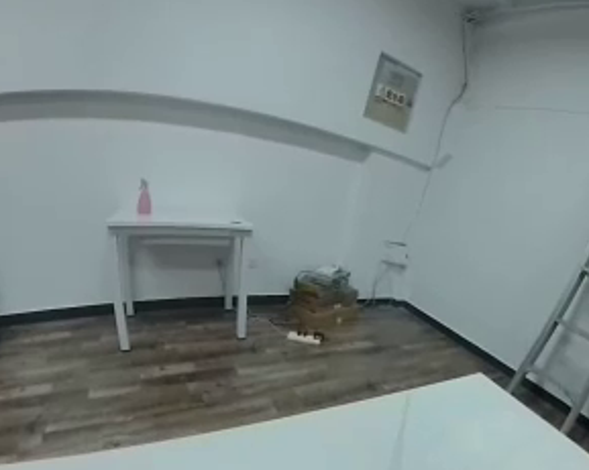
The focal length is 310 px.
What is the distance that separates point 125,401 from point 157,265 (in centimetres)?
94.5

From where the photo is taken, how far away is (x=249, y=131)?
2078mm

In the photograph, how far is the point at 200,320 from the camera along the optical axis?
6.613ft

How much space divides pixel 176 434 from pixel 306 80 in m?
2.037

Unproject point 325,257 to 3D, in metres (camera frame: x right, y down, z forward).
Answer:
(0.229, 0.167, 2.429)

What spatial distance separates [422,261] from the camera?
246.8 centimetres

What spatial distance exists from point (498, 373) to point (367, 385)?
102.7 cm

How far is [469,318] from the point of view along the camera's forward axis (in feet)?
6.467

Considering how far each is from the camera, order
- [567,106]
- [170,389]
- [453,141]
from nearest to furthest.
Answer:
1. [170,389]
2. [567,106]
3. [453,141]

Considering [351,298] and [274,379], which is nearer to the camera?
[274,379]

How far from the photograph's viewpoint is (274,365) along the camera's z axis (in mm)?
1612

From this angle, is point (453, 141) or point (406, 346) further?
point (453, 141)

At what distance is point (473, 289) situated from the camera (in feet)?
6.473

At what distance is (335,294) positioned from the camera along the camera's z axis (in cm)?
219.2

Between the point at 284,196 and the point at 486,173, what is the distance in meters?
1.435

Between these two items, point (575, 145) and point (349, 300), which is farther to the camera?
point (349, 300)

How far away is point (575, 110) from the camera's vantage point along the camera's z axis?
58.32 inches

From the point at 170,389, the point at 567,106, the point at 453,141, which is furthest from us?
the point at 453,141

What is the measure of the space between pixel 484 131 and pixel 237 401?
2.414 m

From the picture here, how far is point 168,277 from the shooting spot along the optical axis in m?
2.089

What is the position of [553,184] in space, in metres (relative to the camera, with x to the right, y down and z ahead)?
(1.542, -0.450, 1.556)

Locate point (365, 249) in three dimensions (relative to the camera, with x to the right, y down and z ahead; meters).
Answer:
(0.564, 0.101, 2.504)

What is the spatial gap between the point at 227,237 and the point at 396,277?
5.023 ft
